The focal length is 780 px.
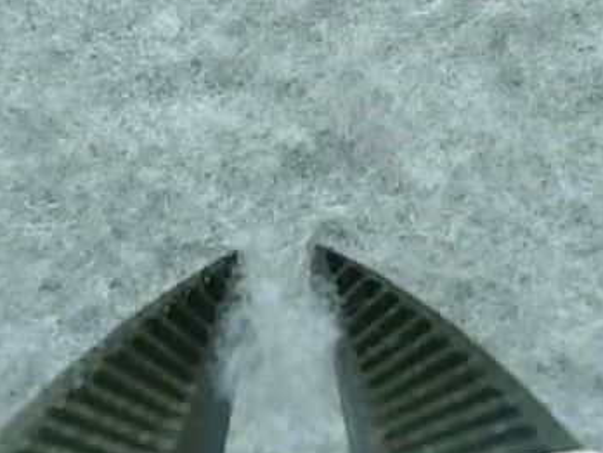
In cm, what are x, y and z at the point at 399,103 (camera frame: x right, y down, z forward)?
(2.1, -2.6, 16.4)

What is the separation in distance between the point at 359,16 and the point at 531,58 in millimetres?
38

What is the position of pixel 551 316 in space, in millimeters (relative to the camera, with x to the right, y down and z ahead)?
(49, 17, 156)

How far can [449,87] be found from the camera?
0.540ft

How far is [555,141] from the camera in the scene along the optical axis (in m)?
0.162

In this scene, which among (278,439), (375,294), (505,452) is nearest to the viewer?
(505,452)

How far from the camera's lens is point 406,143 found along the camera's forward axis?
0.534 feet

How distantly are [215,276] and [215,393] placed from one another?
0.85 inches

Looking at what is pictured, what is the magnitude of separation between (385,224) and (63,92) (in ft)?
0.245

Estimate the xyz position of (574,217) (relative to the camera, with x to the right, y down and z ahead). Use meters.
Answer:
(0.055, -0.002, 0.159)

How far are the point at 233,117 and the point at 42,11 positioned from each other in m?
0.050

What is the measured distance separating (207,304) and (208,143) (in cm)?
5.1

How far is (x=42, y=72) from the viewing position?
16.8 centimetres

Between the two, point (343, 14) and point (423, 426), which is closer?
point (423, 426)

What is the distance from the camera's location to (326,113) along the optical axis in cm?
16.4

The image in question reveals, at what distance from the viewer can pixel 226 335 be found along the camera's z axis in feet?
0.392

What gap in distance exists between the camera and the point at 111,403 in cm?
10.0

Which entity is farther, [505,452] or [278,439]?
[278,439]

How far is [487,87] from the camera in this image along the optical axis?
0.164 metres

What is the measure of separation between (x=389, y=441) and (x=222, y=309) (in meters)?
0.039

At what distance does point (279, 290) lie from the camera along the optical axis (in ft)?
0.520

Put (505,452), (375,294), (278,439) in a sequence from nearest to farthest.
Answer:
(505,452)
(375,294)
(278,439)

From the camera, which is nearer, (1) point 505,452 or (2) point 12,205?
(1) point 505,452
